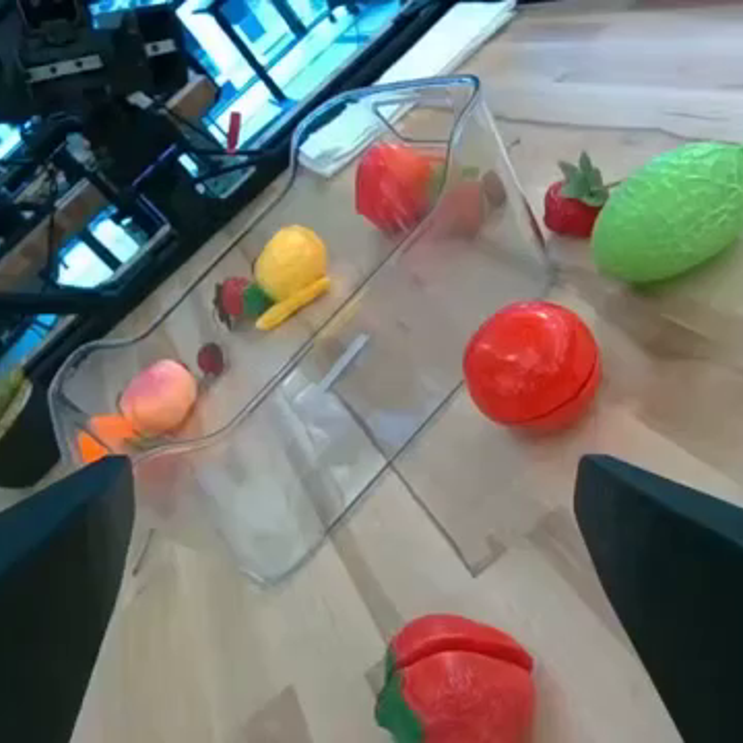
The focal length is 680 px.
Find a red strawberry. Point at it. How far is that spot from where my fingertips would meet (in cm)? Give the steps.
Where the fingertips would meet: at (377, 482), depth ≈ 10.9 cm
Red strawberry: at (576, 195), depth ≈ 33.2 cm
Ahead = object depth − fingertip depth = 33.2 − 10.9 = 22.3 cm
Right of the fingertips ≈ 12.1 cm
Down from the fingertips ≈ -10.4 cm
Total distance = √(ahead² + right² + down²) = √(22.3² + 12.1² + (-10.4)²) = 27.4 cm
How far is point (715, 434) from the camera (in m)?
0.234
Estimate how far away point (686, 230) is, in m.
0.263
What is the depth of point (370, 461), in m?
0.338
